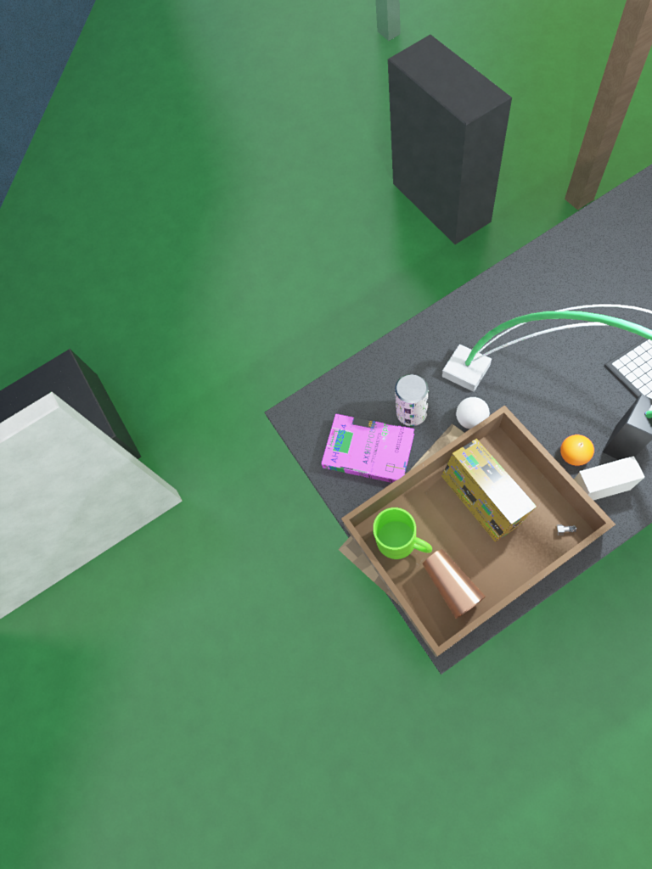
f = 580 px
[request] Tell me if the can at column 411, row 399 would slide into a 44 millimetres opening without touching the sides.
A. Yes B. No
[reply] B. No
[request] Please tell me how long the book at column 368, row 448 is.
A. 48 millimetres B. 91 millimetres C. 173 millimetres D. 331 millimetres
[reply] C. 173 millimetres
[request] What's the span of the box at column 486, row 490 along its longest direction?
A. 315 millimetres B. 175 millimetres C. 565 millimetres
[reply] B. 175 millimetres
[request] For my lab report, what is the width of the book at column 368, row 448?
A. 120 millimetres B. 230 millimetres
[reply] A. 120 millimetres
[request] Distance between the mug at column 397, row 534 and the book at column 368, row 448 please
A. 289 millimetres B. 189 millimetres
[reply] B. 189 millimetres
